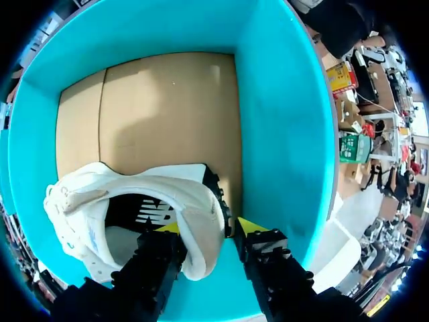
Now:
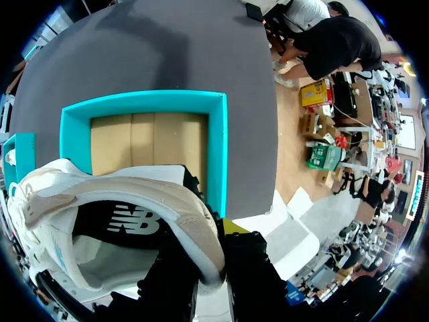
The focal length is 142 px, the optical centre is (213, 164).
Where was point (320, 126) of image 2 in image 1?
[347, 113]
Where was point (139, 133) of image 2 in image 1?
[113, 94]
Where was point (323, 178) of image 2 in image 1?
[353, 173]
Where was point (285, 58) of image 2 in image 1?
hidden
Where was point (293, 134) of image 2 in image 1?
hidden
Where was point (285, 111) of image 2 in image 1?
hidden
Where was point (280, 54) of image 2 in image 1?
hidden
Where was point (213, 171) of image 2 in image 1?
[267, 143]
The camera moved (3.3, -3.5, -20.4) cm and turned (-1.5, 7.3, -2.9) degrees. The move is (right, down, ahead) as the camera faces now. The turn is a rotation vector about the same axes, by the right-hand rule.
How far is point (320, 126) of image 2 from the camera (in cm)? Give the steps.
In image 1: (347, 113)
Lens distortion: too large to triangulate
Depth by eye ≈ 117.3 cm
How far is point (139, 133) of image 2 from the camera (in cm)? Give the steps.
In image 1: (113, 94)
Lens distortion: too large to triangulate
Depth by eye ≈ 33.7 cm
